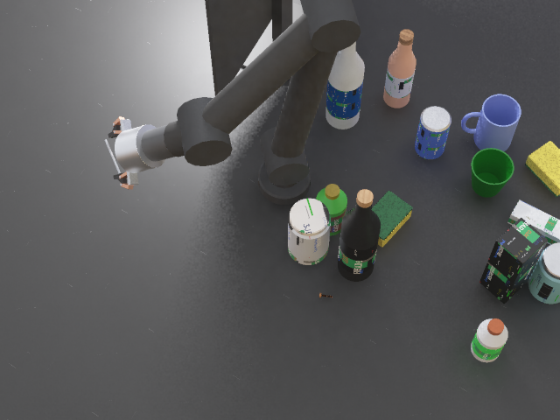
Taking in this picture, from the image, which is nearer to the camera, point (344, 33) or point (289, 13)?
point (344, 33)

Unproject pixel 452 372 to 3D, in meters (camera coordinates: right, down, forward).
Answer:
(0.344, 0.323, 2.085)

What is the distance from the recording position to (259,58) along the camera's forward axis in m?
1.83

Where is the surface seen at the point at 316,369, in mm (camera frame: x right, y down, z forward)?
(72, 319, 2089)

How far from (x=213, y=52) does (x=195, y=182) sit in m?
0.32

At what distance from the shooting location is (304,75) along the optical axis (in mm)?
1906

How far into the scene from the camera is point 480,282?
216.9 centimetres

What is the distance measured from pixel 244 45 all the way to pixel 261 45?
18.8cm

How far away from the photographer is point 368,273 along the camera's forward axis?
216.5cm

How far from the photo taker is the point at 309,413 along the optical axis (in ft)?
6.72

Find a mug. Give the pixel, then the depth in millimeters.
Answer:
(499, 115), 2323 millimeters

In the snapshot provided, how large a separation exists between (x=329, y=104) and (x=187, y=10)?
46.6 centimetres

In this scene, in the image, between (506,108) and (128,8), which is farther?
(128,8)

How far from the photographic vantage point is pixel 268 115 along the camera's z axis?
2.37 m

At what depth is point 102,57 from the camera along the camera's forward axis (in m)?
2.45

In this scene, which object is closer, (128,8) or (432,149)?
(432,149)

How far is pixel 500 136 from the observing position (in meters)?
2.26

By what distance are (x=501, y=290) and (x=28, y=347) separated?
0.96 metres
